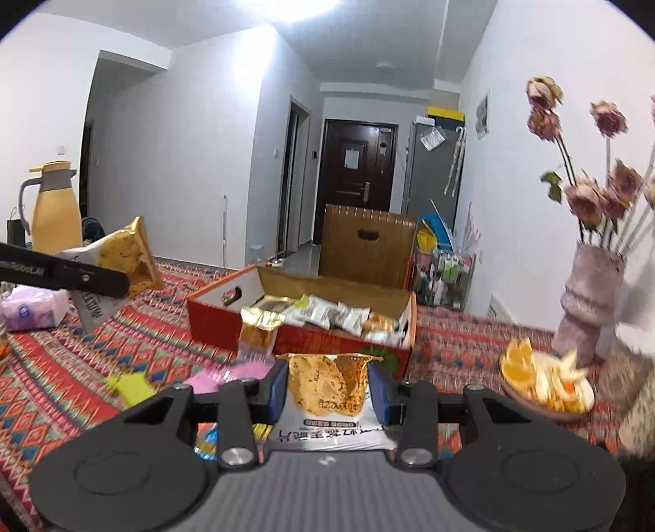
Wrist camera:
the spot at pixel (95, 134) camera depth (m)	2.83
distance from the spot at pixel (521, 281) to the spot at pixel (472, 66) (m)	2.38
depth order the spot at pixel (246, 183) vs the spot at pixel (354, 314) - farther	spot at pixel (246, 183)
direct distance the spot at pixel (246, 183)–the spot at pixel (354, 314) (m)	2.51
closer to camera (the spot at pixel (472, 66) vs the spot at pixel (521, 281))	spot at pixel (521, 281)
